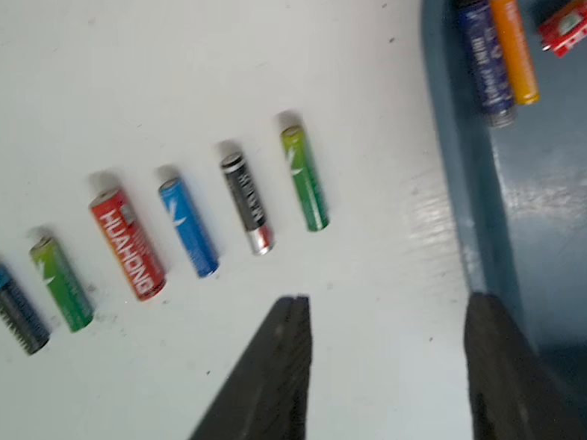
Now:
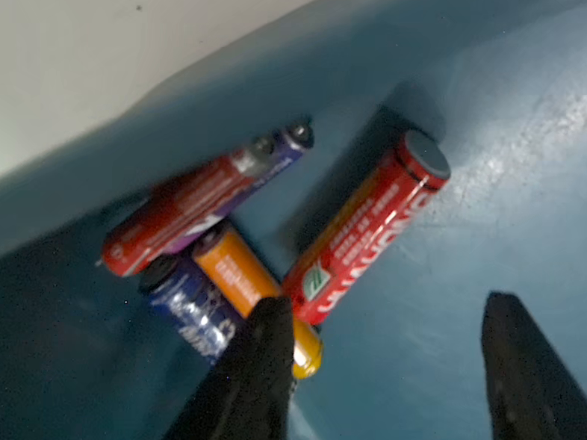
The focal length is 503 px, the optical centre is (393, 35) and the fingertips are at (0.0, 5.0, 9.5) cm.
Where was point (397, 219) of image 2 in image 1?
out of view
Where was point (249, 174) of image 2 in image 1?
out of view
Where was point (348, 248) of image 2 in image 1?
out of view
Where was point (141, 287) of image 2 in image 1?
[456, 5]
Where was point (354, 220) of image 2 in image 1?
out of view
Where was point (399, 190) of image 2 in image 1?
out of view
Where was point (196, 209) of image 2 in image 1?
out of view
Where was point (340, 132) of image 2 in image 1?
out of view
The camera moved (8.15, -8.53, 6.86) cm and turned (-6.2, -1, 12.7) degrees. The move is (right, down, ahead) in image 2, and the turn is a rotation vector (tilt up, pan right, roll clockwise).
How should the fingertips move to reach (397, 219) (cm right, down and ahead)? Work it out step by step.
Match in image 1: out of view, so can't triangulate
Estimated depth ~ 11.0 cm
Right of the camera ~ 0.1 cm
Down from the camera ~ 3.8 cm
From the fingertips = (right, down, depth) - fingertips = (0.1, 3.8, 11.0) - (0.0, 5.0, 9.5) = (0.1, -1.2, 1.5) cm
If I closed now, would that point be between the fingertips? no
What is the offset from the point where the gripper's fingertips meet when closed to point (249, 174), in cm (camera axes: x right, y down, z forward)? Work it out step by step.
Match in image 1: out of view, so can't triangulate
Estimated depth ~ 10.4 cm
Right of the camera ~ -3.0 cm
Down from the camera ~ 2.7 cm
From the fingertips = (right, down, depth) - fingertips = (-3.0, 2.7, 10.4) - (0.0, 5.0, 9.5) = (-3.0, -2.3, 0.9) cm
If I closed now, would that point be between the fingertips? no
